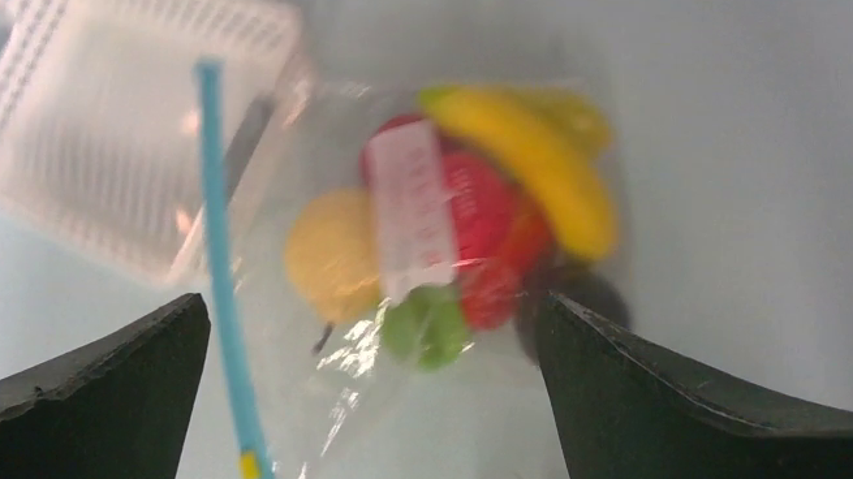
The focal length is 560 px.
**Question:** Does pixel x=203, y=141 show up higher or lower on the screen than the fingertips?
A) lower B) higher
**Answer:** B)

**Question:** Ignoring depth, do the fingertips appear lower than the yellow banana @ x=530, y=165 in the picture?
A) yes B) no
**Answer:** A)

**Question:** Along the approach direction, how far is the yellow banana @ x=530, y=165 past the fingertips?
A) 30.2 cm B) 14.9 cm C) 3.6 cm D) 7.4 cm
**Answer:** B)

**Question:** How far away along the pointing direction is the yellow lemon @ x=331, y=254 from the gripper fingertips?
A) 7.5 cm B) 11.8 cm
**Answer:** B)

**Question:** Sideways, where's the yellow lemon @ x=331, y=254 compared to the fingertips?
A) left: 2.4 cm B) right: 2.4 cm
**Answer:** A)

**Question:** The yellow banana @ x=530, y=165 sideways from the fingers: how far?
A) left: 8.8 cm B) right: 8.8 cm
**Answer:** B)

